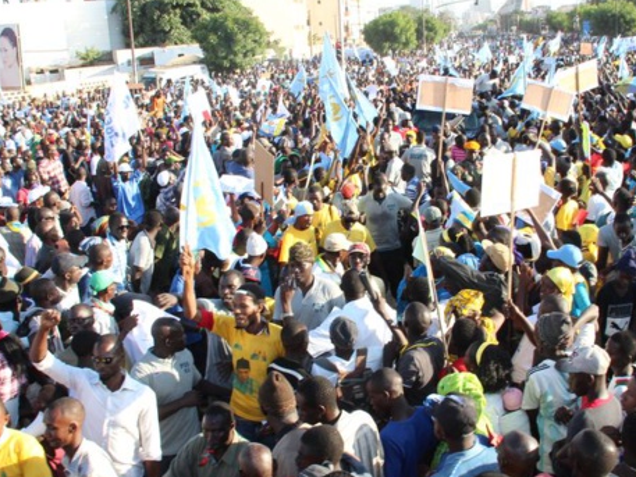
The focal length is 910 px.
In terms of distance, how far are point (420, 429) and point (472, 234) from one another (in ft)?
12.3

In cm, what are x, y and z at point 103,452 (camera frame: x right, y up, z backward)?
(-102, -102, -431)

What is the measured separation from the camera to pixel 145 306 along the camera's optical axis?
572 centimetres

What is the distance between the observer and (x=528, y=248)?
23.0 ft

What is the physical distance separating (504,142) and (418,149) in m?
2.90

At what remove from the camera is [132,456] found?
4.62 meters

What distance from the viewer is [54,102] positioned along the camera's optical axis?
36.6 metres

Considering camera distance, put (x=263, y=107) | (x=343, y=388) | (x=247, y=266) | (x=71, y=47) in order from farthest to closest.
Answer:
(x=71, y=47) > (x=263, y=107) > (x=247, y=266) > (x=343, y=388)

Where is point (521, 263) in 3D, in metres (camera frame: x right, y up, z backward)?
(1.55, -0.19, -6.84)

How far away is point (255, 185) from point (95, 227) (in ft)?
6.37

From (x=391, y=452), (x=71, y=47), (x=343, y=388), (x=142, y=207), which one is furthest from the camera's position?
(x=71, y=47)

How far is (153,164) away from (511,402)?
1006 centimetres

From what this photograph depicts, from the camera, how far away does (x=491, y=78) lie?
87.6 ft

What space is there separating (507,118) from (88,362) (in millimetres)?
14817

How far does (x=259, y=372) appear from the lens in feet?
17.6

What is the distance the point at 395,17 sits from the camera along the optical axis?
75591mm

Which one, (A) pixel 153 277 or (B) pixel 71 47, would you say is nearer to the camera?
(A) pixel 153 277

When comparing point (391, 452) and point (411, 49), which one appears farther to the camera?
point (411, 49)

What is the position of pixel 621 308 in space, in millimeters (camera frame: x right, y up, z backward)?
(2153, -493, -6322)

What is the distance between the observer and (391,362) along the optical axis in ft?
18.0

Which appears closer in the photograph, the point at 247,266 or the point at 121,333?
the point at 121,333

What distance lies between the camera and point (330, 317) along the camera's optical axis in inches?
225

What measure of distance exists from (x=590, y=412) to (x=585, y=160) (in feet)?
27.5
